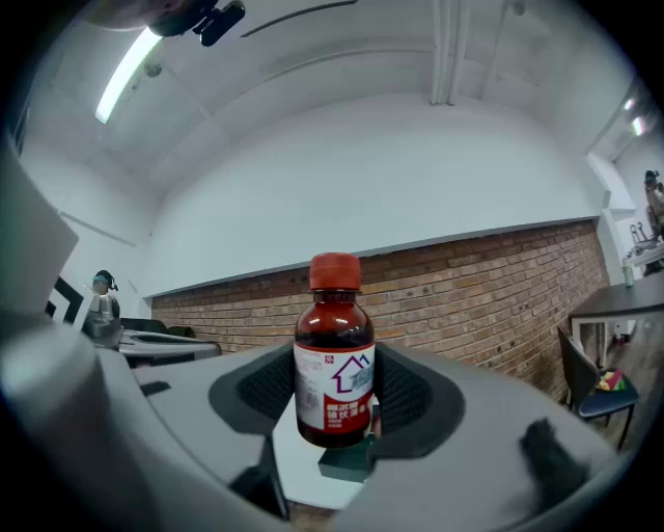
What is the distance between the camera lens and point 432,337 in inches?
26.67

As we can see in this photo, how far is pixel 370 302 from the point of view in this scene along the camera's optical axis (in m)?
0.792

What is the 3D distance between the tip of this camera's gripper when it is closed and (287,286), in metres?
0.865

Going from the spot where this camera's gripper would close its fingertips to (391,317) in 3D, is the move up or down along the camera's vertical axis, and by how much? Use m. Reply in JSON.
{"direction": "down", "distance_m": 0.206}

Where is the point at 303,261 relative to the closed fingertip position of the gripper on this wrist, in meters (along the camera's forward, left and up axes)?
(0.665, 0.153, 0.077)

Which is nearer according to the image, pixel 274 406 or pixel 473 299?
pixel 274 406

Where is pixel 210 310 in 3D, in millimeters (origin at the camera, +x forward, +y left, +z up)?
(1032, 1000, -350)

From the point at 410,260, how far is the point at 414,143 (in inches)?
29.60

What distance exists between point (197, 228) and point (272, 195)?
77.2 cm

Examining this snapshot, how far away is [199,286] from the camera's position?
98.2cm

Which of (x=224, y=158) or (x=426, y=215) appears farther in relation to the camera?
(x=224, y=158)

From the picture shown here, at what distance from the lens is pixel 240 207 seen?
943 mm

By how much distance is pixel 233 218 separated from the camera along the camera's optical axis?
937 mm

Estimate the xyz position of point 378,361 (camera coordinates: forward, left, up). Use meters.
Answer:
(0.093, -0.028, -0.063)

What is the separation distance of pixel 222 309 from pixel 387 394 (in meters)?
1.296

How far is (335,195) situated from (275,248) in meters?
0.434

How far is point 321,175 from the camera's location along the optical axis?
85.1 centimetres

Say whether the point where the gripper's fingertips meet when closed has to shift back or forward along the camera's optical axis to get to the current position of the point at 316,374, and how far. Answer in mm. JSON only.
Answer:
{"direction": "back", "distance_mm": 27}

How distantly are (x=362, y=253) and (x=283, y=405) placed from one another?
2.308 feet

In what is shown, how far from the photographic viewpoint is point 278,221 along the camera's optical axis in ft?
2.785

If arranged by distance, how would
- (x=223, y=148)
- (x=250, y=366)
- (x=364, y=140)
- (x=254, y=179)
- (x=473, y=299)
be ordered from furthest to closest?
1. (x=223, y=148)
2. (x=254, y=179)
3. (x=364, y=140)
4. (x=473, y=299)
5. (x=250, y=366)

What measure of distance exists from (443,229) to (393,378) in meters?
0.796

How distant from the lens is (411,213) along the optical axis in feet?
2.317

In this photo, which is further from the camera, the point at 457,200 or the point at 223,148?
the point at 223,148

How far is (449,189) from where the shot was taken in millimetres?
687

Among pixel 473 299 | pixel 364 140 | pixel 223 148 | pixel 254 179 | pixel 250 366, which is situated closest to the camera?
pixel 250 366

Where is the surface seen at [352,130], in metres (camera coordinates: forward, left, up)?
(0.886, -0.115, 0.942)
